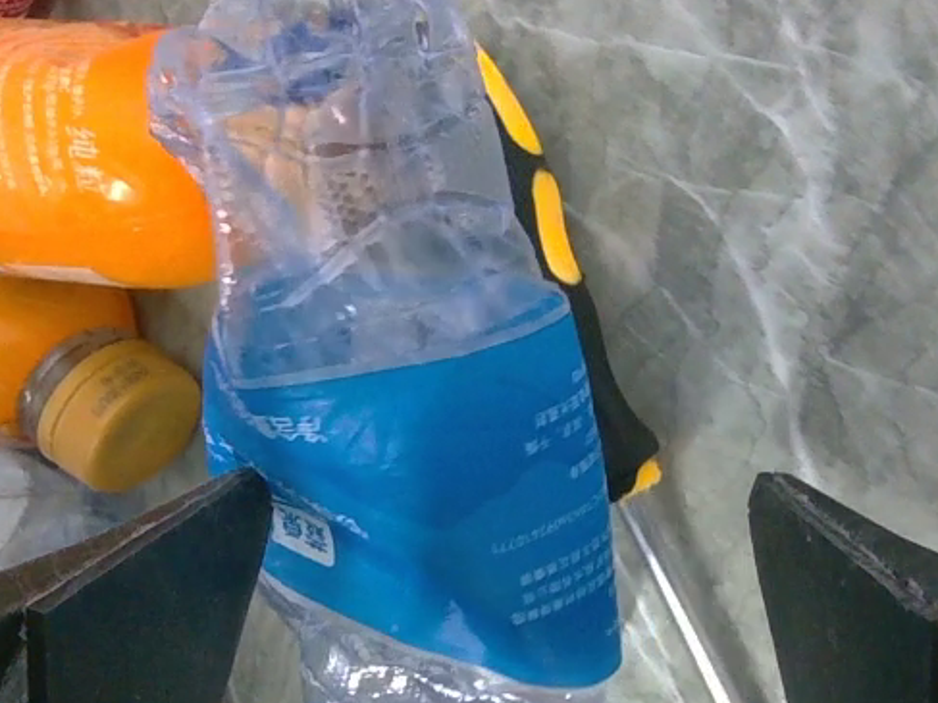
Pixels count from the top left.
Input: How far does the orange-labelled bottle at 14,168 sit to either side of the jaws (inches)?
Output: Estimate: 4.0 inches to the left.
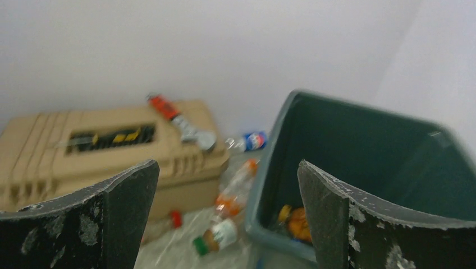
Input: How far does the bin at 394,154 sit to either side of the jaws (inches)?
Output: Estimate: 11.6 inches to the right.
